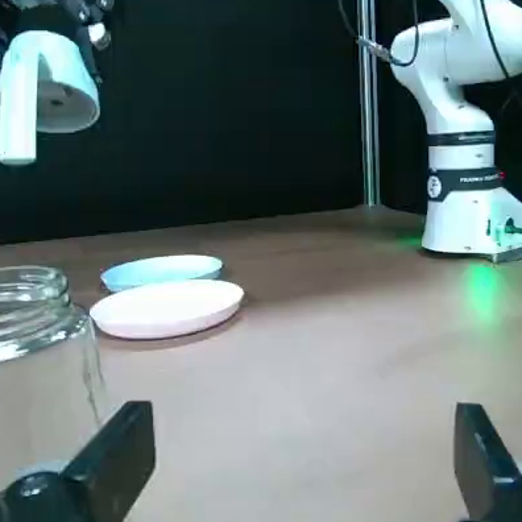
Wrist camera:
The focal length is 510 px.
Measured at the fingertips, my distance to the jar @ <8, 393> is ninety-nine millimetres.
